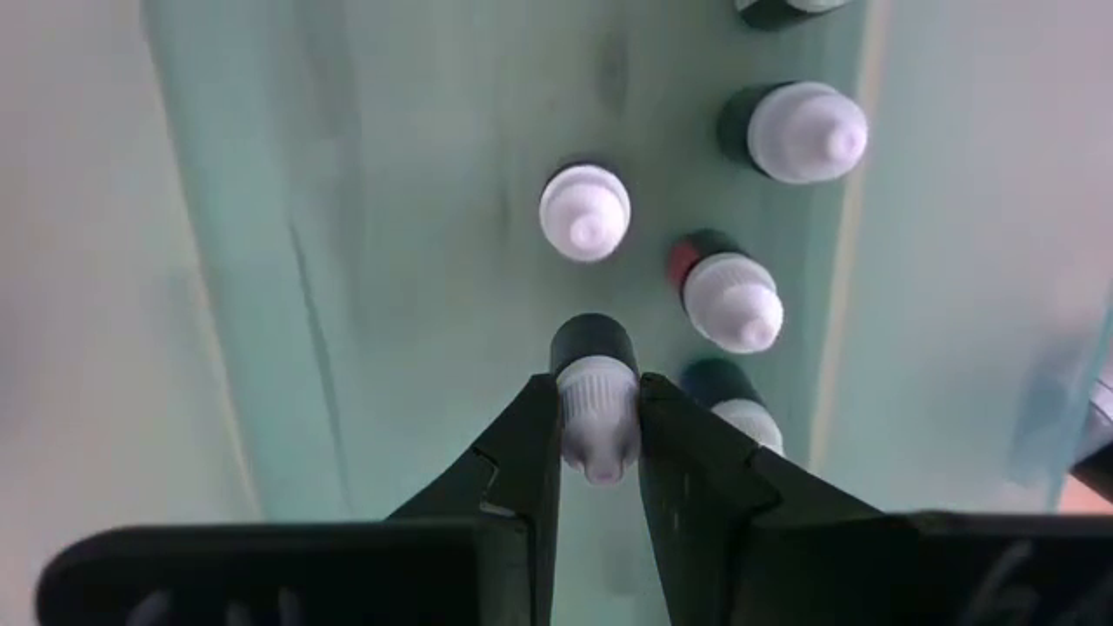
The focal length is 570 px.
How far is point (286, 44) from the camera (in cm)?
13.2
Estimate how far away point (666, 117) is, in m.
0.134
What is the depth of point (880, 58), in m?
0.128
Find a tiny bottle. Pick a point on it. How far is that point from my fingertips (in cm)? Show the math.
Where the fingertips would meet: pixel (607, 405), depth ≈ 10.9 cm
Tiny bottle: pixel (724, 286), depth ≈ 10.6 cm
Ahead = object depth - fingertip depth = 10.6 - 10.9 = -0.3 cm
Right of the fingertips ≈ 2.2 cm
Down from the fingertips ≈ -2.3 cm
Distance = √(ahead² + right² + down²) = √((-0.3)² + 2.2² + (-2.3)²) = 3.2 cm
